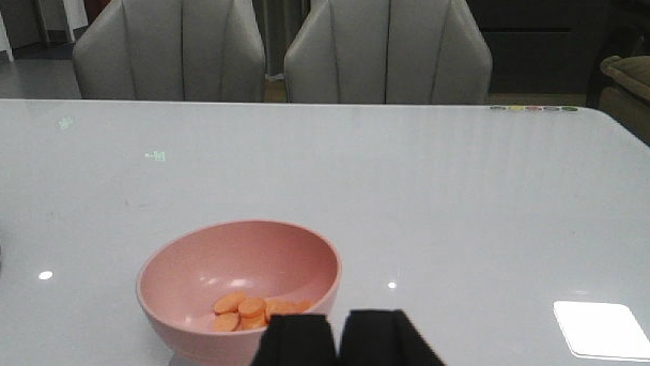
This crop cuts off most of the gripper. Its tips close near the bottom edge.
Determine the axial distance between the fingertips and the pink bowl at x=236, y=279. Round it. 27 centimeters
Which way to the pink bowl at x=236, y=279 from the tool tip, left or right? left
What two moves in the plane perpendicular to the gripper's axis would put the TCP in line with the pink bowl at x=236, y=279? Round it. left: 8 centimeters; down: 13 centimeters
